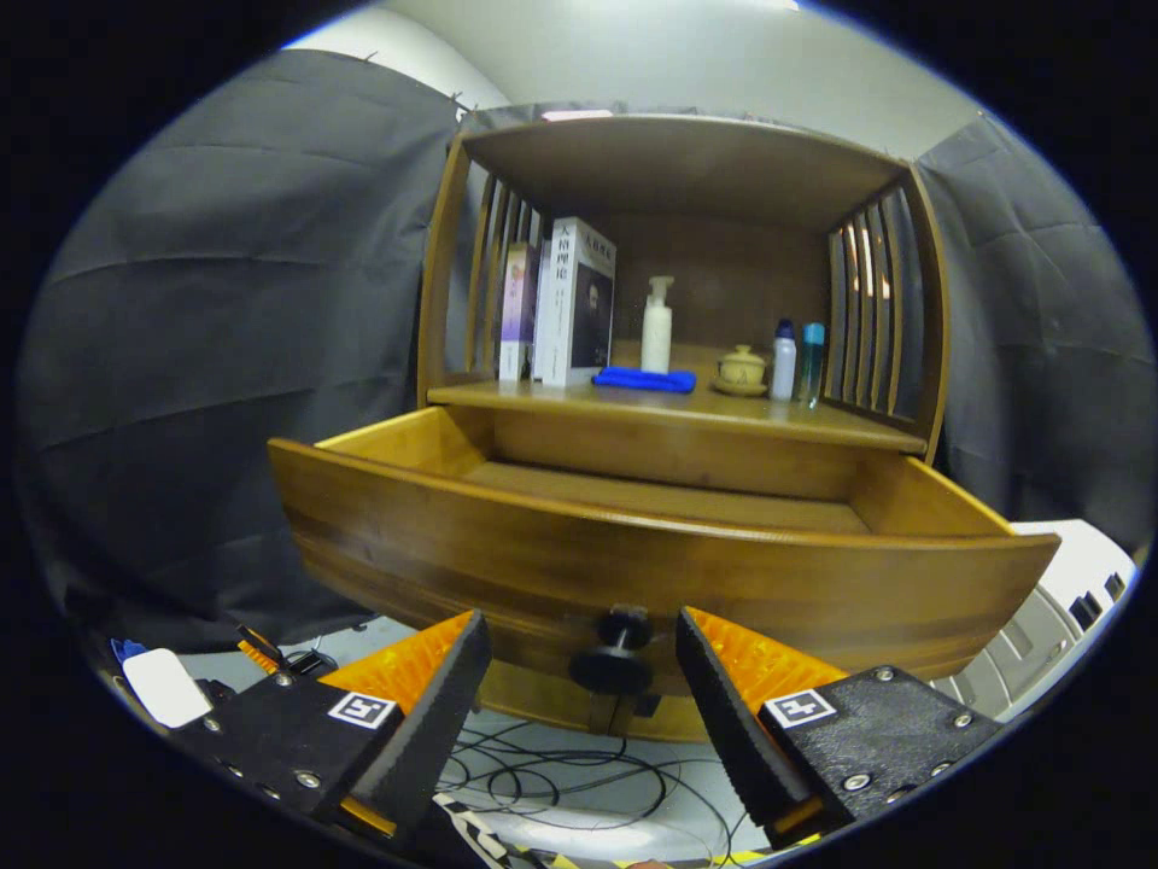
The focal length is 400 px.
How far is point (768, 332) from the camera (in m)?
0.608
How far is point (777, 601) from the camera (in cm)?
15.9
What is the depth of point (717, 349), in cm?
63.9
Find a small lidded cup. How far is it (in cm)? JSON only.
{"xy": [742, 368], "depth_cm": 51.9}
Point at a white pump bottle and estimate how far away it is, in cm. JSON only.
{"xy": [656, 326], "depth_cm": 55.5}
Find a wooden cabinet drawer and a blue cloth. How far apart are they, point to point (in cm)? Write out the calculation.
Wooden cabinet drawer: pixel (643, 567), depth ~ 17.2 cm
Blue cloth: pixel (645, 379), depth ~ 52.9 cm
Difference across the image ~ 18.3 cm
Depth difference = 52.9 - 17.2 = 35.7 cm
Straight-line distance = sqrt(difference across the image**2 + depth difference**2) = sqrt(18.3**2 + 35.7**2) = 40.1 cm
